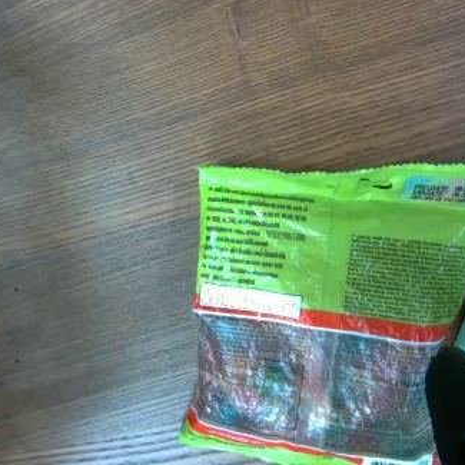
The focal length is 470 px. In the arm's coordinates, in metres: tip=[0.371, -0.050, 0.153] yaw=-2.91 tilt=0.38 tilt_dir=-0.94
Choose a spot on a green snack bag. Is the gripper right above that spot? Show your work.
Green snack bag: pixel (342, 251)
Going straight down, the gripper lands at: (240, 250)
Gap right in the image ≈ 0.049 m
Gap up in the image ≈ 0.002 m
Image right, in the arm's axes = (cos(yaw), sin(yaw)) = (cos(-2.91), sin(-2.91)) = (-0.973, -0.230)
Image up, in the arm's axes = (-sin(yaw), cos(yaw)) = (0.230, -0.973)
Move = gap right * image right + gap up * image up = 0.049 * (-0.973, -0.230) + 0.002 * (0.230, -0.973) = (-0.047, -0.013) m
Target = tip + move = (0.371, -0.050) + (-0.047, -0.013) = (0.324, -0.063) m
Distance to move = sqrt((-0.047)^2 + (-0.013)^2) = 0.049 m
Lined up (within 0.02 m)? 0.049 >= 0.02, so no
